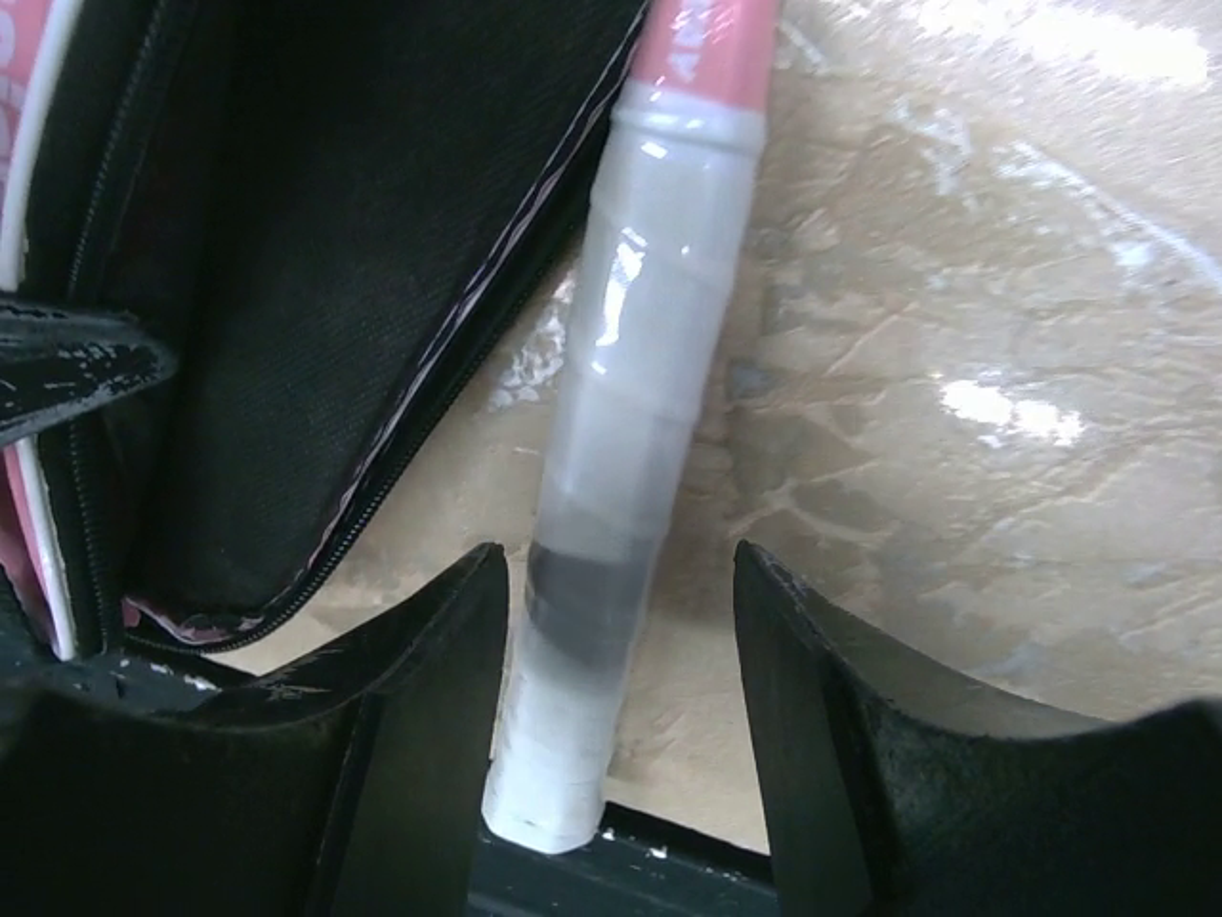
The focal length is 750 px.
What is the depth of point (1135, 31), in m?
0.111
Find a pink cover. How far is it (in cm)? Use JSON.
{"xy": [707, 48], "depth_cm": 10.6}
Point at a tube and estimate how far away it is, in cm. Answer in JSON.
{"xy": [684, 144], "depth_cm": 11.1}
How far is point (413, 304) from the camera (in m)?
0.141
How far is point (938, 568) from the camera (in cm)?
15.3
